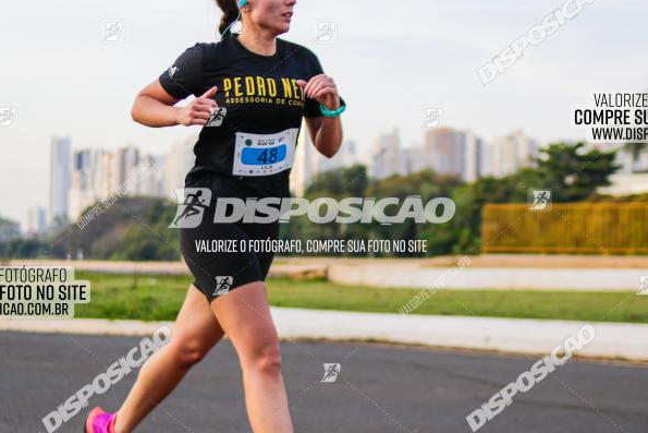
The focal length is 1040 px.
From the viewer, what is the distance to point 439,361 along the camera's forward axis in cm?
1136

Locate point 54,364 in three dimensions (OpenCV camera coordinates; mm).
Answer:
(-2765, 1522, 10694)

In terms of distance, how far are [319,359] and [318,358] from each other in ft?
0.46

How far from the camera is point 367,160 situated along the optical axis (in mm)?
5625

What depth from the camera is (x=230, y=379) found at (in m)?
9.68

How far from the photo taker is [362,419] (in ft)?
25.2

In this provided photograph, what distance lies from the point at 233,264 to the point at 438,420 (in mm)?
4985

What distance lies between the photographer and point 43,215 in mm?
5052

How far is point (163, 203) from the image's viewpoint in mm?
3878

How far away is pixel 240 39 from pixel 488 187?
32265 millimetres

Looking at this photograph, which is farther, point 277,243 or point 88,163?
point 88,163

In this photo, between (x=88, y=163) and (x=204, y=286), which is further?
(x=88, y=163)

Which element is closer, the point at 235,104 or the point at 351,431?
the point at 235,104

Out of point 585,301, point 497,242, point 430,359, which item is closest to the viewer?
point 430,359

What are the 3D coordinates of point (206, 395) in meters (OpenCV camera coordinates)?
(-0.97, 1.48, 8.62)

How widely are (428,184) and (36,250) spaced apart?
121ft

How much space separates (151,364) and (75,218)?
1807 mm

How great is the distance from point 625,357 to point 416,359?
246 cm

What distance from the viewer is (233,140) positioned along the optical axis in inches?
118

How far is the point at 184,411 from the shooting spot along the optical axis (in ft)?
25.5

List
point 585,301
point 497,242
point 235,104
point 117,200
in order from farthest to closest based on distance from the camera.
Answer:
point 497,242
point 585,301
point 117,200
point 235,104

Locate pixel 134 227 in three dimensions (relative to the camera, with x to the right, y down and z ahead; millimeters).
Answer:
(-879, 51, 4836)

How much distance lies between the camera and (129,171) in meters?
4.43
